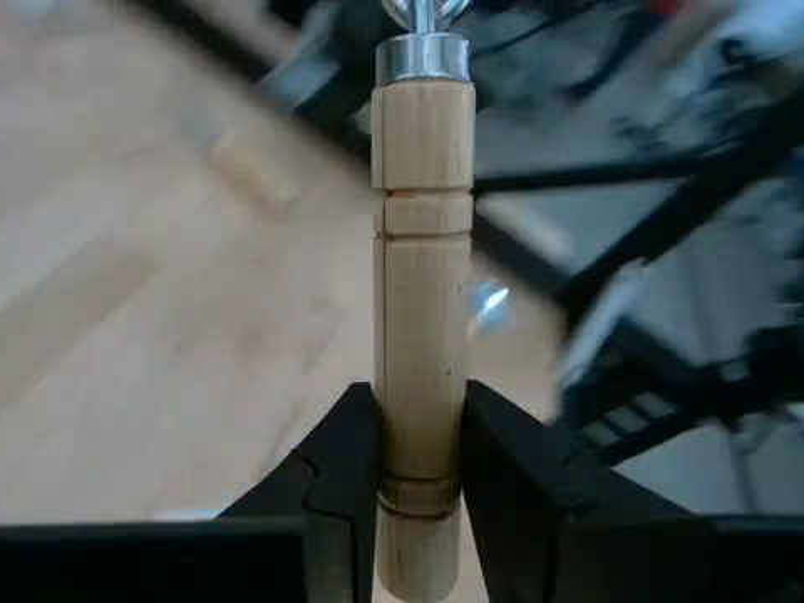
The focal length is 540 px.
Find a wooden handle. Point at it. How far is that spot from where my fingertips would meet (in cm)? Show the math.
Where the fingertips would meet: at (409, 402), depth ~ 11.0 cm
Wooden handle: at (424, 108), depth ~ 8.4 cm
Ahead = object depth - fingertip depth = 8.4 - 11.0 = -2.6 cm
Right of the fingertips ~ 0.0 cm
Down from the fingertips ~ -5.0 cm
Total distance = sqrt(ahead**2 + right**2 + down**2) = sqrt((-2.6)**2 + 0.0**2 + (-5.0)**2) = 5.6 cm
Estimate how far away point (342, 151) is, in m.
0.624
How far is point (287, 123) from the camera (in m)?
0.612
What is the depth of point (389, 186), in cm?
8.8
